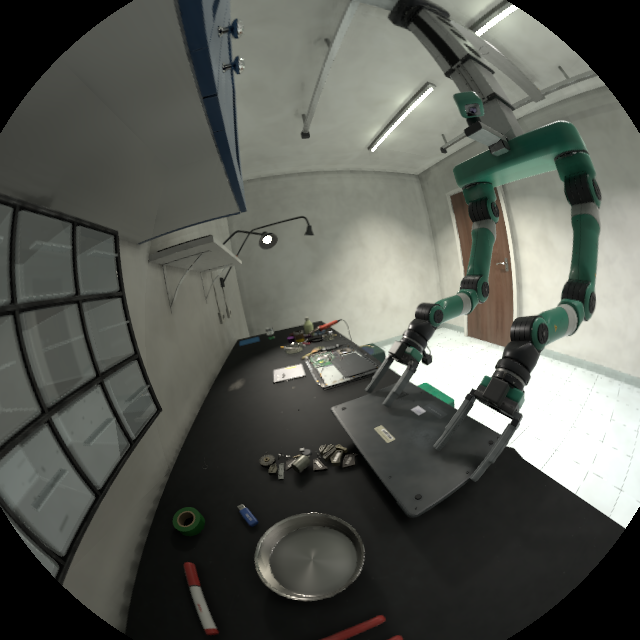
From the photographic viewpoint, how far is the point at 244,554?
19.5 centimetres

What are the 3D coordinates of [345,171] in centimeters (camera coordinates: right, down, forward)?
(35.8, -208.7, 264.4)

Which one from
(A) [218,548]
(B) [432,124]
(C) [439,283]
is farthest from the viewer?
(C) [439,283]

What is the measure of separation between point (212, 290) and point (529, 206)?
3.048 metres

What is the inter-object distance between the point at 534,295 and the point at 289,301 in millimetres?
2942

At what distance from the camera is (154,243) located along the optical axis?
0.604m

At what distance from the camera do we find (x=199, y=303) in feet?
3.428

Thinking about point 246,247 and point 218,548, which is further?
point 246,247

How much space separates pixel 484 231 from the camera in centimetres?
55.6

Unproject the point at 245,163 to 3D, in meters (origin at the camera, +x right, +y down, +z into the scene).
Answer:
(-0.834, -1.752, 1.975)

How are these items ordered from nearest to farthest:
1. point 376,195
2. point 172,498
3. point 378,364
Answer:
point 172,498 < point 378,364 < point 376,195

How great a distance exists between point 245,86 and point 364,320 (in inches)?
114.86

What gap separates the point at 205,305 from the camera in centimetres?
114.5

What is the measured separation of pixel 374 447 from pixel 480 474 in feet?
0.652

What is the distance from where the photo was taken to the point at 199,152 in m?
0.231

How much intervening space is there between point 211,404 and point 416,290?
3149 mm

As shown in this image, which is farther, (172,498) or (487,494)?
(172,498)

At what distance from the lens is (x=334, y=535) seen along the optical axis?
0.734 feet

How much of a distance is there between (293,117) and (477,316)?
3.094 meters

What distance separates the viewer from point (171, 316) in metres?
0.692

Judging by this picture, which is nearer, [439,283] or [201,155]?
[201,155]

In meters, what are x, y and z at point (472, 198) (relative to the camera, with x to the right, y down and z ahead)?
(0.550, -0.438, 0.588)

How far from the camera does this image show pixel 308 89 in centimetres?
101.5
